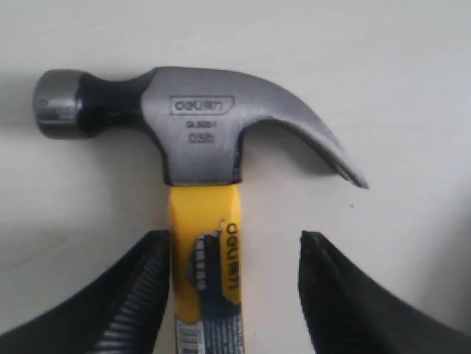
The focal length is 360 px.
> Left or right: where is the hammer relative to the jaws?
left
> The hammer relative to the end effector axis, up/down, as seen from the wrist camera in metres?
up by 0.046 meters
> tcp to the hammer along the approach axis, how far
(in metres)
approximately 0.012 meters
